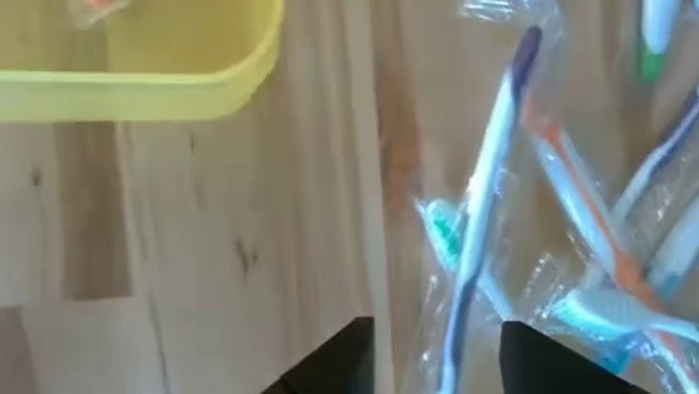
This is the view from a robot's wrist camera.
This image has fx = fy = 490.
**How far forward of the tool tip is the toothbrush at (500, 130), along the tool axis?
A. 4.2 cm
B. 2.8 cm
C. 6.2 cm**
C.

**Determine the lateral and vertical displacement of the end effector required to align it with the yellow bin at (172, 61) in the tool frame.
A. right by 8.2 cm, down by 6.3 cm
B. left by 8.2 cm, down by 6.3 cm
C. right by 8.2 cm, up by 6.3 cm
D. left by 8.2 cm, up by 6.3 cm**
D.

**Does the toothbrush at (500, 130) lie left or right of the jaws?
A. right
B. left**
A.

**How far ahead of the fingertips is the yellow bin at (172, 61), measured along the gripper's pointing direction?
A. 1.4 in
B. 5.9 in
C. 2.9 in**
C.

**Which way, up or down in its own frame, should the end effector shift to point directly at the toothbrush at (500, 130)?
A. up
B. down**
A.

